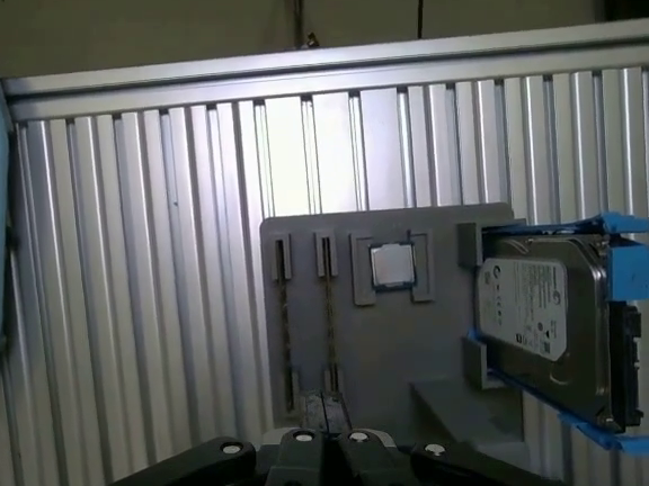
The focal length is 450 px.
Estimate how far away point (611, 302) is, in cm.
21.6
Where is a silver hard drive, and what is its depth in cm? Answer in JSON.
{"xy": [542, 318], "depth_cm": 26.6}
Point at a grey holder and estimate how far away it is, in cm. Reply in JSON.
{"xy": [378, 365], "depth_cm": 36.6}
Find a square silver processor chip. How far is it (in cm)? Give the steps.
Pixel: (392, 266)
Edges: (392, 243), (393, 288)
Span in the image = sqrt((393 - 392)^2 + (288 - 243)^2) = 45 px
Real span: about 3.5 cm
Distance from the camera = focal length * real span / span in the image = 450 * 3.5 / 45 = 35.0 cm
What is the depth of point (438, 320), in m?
0.36
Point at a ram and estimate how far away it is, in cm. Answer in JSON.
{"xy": [331, 321], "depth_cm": 36.2}
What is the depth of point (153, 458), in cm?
37.3
